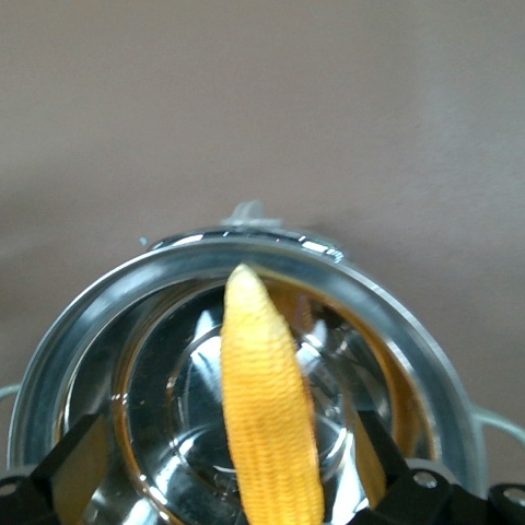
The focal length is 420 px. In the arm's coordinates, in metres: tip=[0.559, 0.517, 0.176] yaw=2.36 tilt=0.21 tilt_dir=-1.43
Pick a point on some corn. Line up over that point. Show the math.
Corn: at (270, 405)
Going straight down, the gripper lands at: (253, 385)
Offset right in the picture ~ 0.008 m
Offset up in the picture ~ -0.011 m
Picture right, in the arm's axes = (cos(yaw), sin(yaw)) = (cos(2.36), sin(2.36)) = (-0.710, 0.704)
Picture up, in the arm's axes = (-sin(yaw), cos(yaw)) = (-0.704, -0.710)
Move = offset right * picture right + offset up * picture up = 0.008 * (-0.710, 0.704) + (-0.011) * (-0.704, -0.710) = (0.002, 0.013) m
Target = tip + move = (0.559, 0.517) + (0.002, 0.013) = (0.561, 0.530) m
Distance to move = sqrt(0.002**2 + 0.013**2) = 0.013 m
Lined up to begin with (within 0.02 m)? 0.013 < 0.02, so yes
